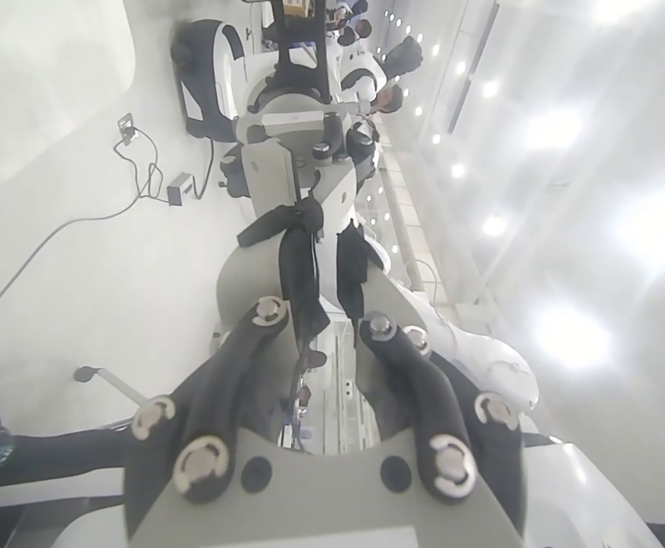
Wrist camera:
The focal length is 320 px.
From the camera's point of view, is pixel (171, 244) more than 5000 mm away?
No
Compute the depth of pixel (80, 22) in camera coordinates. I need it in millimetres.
Approximately 287 mm
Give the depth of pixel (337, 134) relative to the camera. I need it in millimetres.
Approximately 163 mm
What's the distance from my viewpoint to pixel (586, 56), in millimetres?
Approximately 3609 mm
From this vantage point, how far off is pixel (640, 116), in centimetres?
Approximately 322.2 cm
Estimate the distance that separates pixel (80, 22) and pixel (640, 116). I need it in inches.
Approximately 187.7 in
